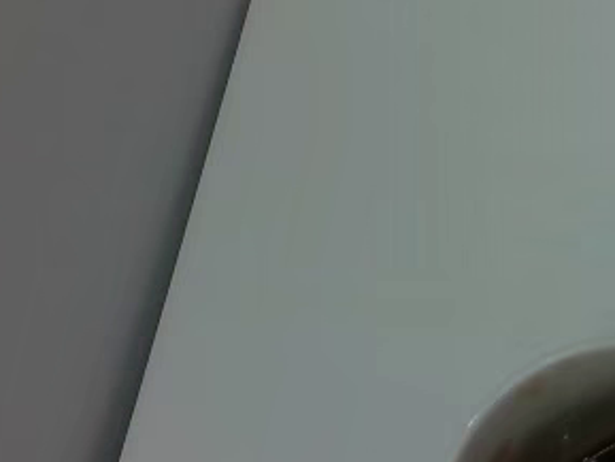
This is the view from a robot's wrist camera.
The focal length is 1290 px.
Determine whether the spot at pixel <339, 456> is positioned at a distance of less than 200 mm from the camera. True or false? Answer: False
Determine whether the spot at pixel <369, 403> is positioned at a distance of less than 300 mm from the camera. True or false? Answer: False
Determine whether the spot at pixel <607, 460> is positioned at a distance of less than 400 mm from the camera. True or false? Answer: True
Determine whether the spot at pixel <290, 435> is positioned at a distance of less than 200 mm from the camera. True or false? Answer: False
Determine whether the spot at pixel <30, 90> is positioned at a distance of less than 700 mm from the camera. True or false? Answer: True
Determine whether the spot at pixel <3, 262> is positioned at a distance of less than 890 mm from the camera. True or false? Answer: True
